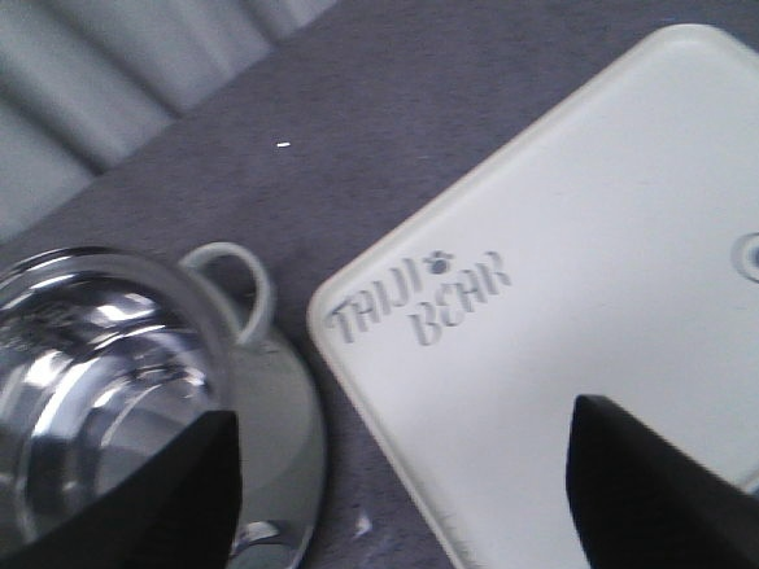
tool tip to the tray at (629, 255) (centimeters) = 35
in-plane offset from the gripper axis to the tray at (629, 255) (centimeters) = 16 right, 7 down
